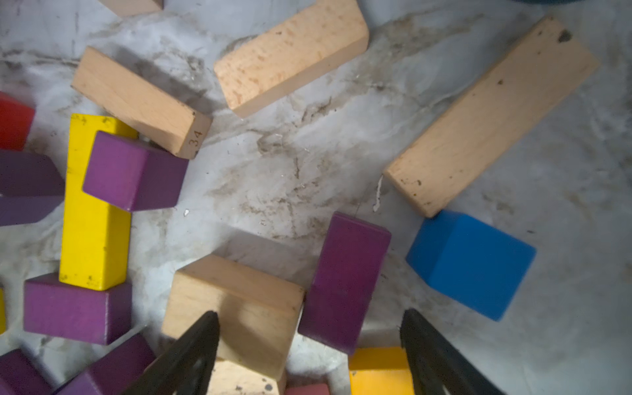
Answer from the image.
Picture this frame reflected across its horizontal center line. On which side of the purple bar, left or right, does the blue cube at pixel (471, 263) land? right
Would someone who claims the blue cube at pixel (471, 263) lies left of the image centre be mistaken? yes
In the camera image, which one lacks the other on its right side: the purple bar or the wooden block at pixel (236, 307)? the purple bar
